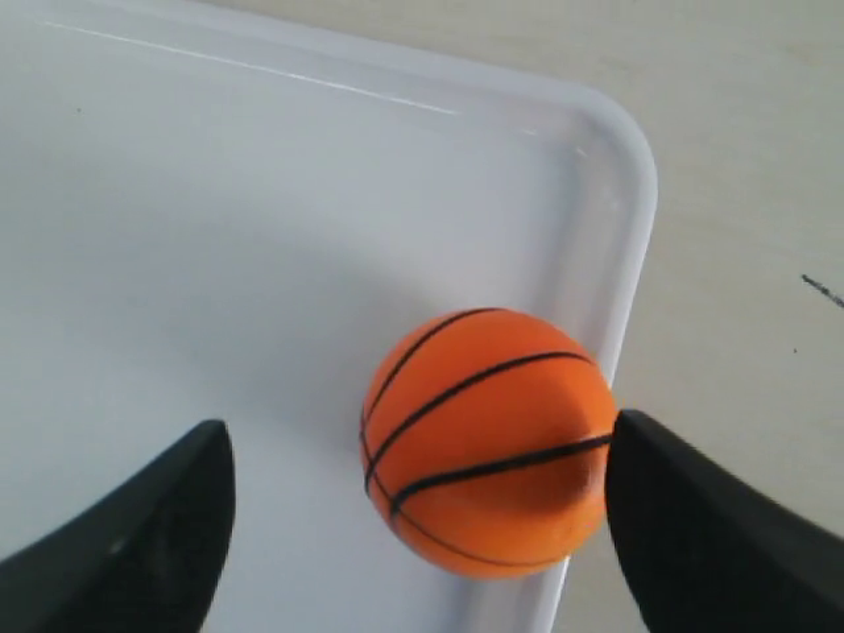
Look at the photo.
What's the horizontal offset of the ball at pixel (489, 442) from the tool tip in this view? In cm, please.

Best guess: 1.4cm to the right.

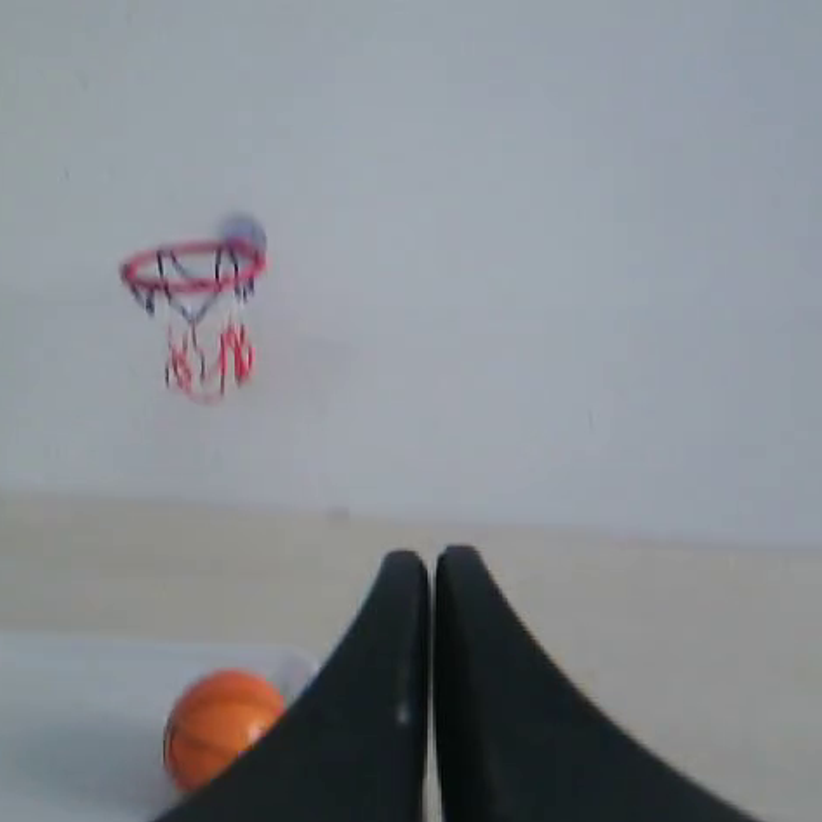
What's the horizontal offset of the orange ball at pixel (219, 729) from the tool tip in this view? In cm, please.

Best guess: 9.7cm to the left.

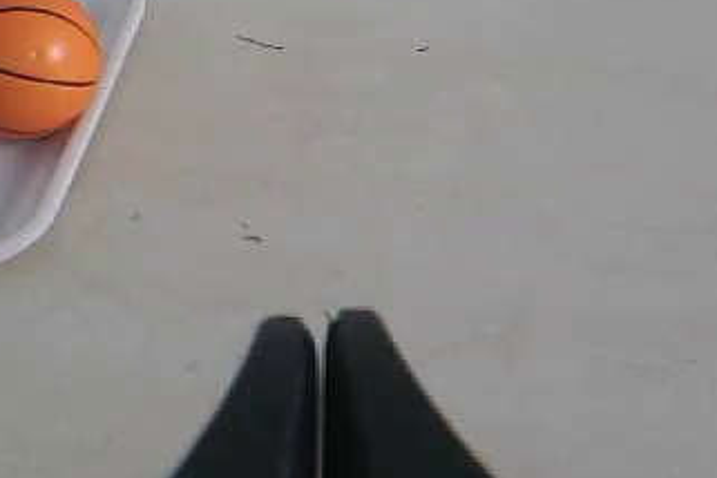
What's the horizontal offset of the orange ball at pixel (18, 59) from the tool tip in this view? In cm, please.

Best guess: 10.3cm to the left.

